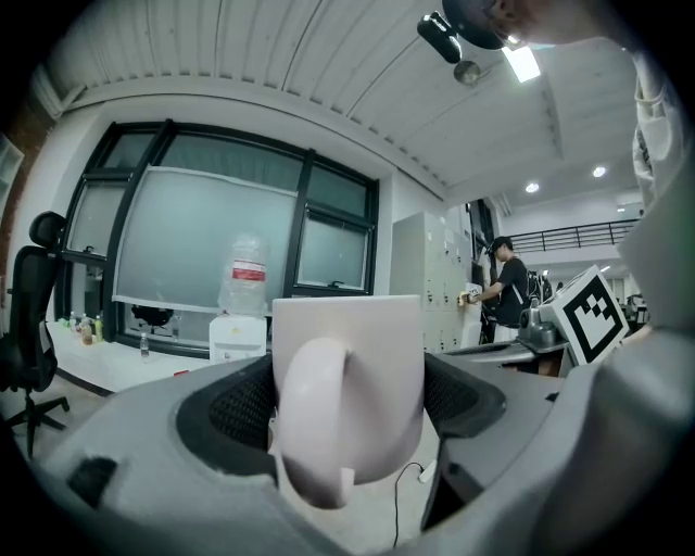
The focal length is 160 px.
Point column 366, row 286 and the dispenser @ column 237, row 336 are 4 feet apart.
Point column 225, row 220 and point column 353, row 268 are 4 feet apart.
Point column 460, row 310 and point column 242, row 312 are 7 feet apart.
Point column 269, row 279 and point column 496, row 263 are 10 feet apart.
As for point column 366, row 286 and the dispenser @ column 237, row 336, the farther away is point column 366, row 286.
